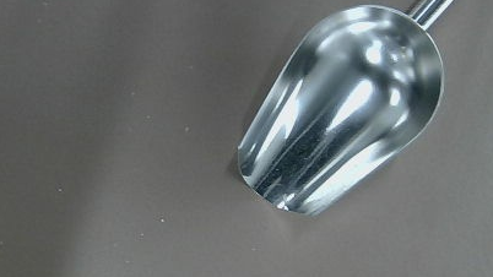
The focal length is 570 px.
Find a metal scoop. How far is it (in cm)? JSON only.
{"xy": [341, 108], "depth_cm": 37.2}
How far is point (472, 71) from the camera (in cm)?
40.9
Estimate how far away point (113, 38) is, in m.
0.382
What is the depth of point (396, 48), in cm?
36.6
